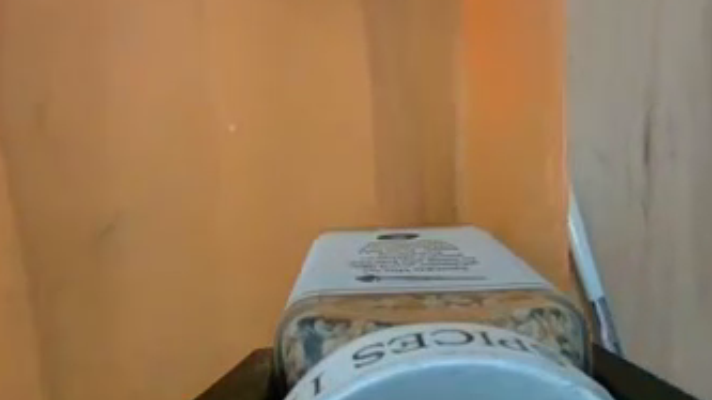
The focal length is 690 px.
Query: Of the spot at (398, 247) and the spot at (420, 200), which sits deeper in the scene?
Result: The spot at (420, 200).
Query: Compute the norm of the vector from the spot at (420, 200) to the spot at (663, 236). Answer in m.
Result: Approx. 0.069 m.
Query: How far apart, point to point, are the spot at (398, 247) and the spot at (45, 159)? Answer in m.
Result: Approx. 0.111 m.
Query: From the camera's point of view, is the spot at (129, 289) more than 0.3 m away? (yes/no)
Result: No.
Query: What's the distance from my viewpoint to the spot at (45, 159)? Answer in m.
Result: Approx. 0.187 m.
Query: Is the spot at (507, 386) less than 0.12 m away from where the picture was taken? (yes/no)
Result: Yes.
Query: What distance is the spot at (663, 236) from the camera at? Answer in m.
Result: Approx. 0.193 m.
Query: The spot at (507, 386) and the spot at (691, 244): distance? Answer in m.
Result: Approx. 0.151 m.
